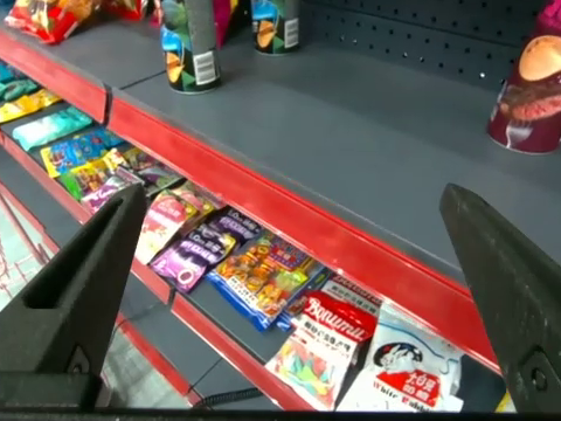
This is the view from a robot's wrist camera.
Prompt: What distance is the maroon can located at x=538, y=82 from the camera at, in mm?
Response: 322 mm

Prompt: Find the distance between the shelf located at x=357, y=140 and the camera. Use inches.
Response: 14.6 in

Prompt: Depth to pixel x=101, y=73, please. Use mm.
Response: 472 mm

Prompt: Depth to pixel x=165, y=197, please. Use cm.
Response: 85.8 cm

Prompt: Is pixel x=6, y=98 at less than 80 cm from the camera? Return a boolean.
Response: false

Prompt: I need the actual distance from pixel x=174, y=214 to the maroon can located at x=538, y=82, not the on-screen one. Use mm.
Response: 671 mm

